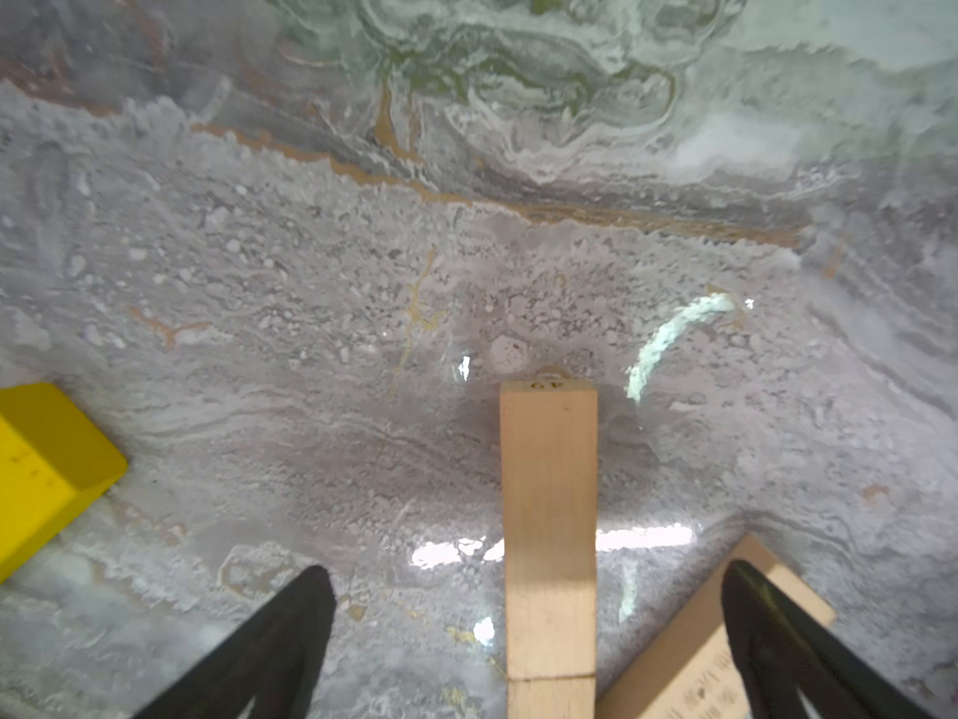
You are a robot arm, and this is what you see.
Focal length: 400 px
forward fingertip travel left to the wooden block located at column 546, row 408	21 millimetres
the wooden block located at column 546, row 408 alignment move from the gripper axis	right 5 millimetres / up 32 millimetres
